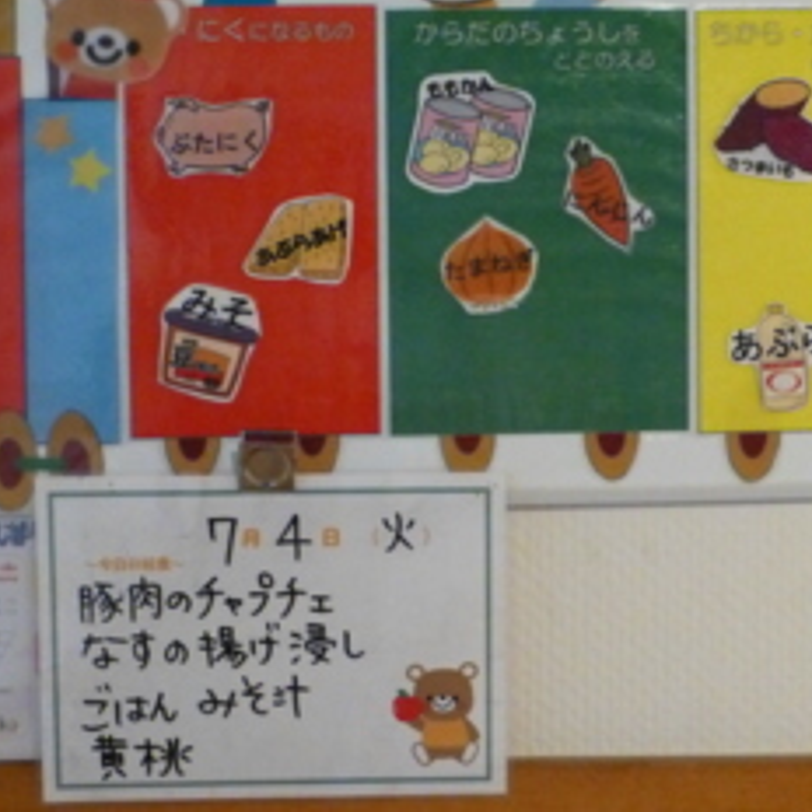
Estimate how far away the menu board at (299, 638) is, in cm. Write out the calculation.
Endpoints: (40, 638), (503, 638)
True size ~ 29.7 cm
Size in pixels = 503 - 40 = 463 px
Focal length ~ 1730 px
Depth = focal length * true size / size in pixels = 1730 * 29.7 / 463 = 111.0 cm
